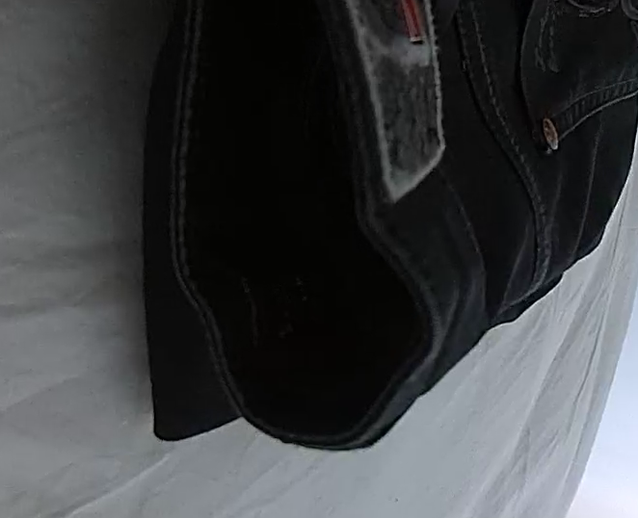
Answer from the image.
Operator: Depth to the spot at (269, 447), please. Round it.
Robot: ~0.18 m.
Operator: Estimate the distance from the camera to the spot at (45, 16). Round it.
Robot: ~0.09 m.
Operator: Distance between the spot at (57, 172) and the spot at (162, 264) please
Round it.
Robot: ~0.03 m.
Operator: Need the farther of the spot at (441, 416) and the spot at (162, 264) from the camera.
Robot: The spot at (441, 416).
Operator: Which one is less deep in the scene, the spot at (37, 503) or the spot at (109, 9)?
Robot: The spot at (109, 9).
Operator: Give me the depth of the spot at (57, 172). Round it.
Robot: ~0.10 m.
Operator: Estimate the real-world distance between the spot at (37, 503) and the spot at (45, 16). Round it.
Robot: ~0.11 m.
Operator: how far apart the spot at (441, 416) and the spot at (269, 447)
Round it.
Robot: ~0.13 m.
